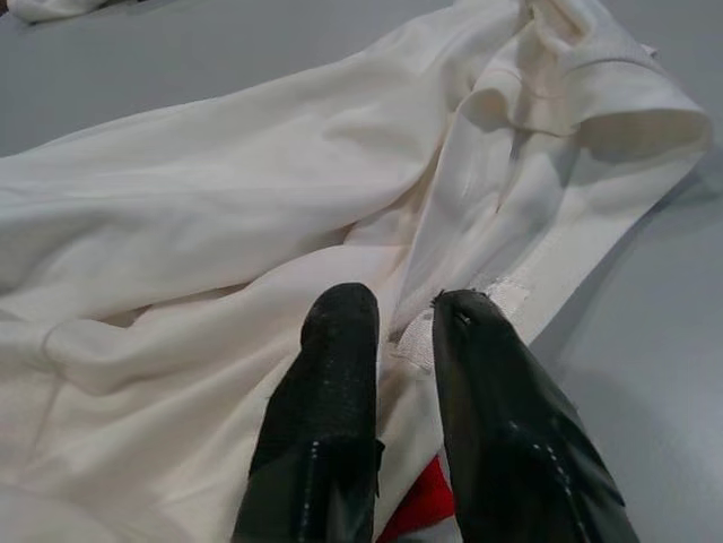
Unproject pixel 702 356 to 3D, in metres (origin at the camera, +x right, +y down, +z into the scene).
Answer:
(0.094, 0.022, 0.124)

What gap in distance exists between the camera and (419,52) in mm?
185

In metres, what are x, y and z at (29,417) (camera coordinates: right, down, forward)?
(-0.095, 0.040, 0.130)

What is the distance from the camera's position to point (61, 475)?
123 millimetres

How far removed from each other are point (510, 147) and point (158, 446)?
154mm

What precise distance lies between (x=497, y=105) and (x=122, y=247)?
14.0 centimetres

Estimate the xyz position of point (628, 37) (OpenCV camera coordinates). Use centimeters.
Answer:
(9.6, -8.6, 16.2)

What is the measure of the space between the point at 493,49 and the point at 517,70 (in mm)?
15

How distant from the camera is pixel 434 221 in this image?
15.0cm

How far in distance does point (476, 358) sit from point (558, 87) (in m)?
0.138

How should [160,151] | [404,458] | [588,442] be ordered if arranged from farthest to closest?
[160,151]
[404,458]
[588,442]

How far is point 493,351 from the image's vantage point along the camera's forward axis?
73 millimetres

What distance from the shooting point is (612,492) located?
6.1 centimetres

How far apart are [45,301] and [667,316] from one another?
0.192 meters

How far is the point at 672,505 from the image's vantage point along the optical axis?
10.7cm

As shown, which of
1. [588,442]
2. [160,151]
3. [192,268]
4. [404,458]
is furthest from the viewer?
[160,151]

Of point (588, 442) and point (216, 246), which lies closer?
point (588, 442)

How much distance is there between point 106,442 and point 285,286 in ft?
0.214

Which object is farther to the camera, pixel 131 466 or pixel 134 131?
pixel 134 131

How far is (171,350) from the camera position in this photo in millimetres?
137

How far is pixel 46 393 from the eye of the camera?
133mm

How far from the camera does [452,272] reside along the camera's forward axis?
0.145 m
